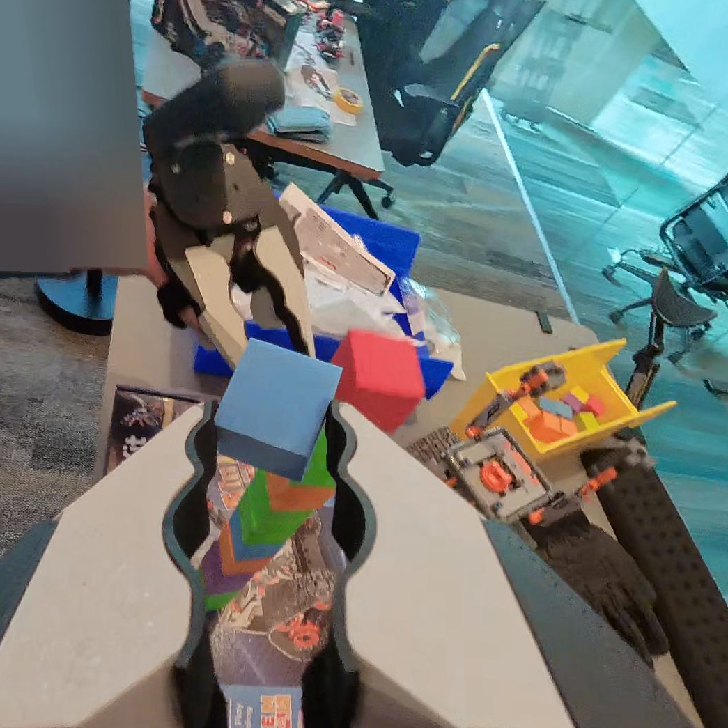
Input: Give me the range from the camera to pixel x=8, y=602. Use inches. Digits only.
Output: 2.6
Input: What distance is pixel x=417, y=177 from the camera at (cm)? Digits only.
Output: 344.8
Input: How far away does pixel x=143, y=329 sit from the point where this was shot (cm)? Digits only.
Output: 61.1
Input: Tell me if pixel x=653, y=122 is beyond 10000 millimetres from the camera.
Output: no
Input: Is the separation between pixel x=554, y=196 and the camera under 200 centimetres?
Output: no
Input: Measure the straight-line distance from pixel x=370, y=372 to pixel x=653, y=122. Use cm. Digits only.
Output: 487.2
